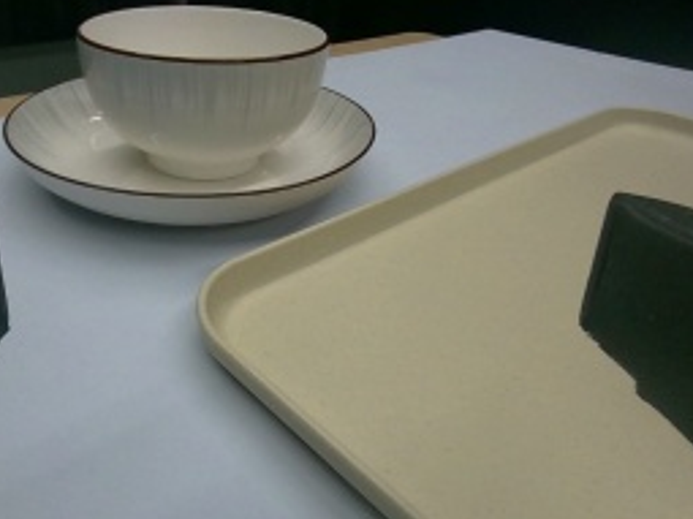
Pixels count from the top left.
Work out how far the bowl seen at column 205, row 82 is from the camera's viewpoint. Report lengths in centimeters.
22.1
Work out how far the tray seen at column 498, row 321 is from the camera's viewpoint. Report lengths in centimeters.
21.8
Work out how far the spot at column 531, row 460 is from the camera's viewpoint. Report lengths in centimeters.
16.5
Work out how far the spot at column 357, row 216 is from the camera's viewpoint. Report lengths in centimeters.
25.1
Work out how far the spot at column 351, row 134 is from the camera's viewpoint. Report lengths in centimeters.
30.8
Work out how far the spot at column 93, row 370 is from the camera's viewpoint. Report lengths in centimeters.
17.1
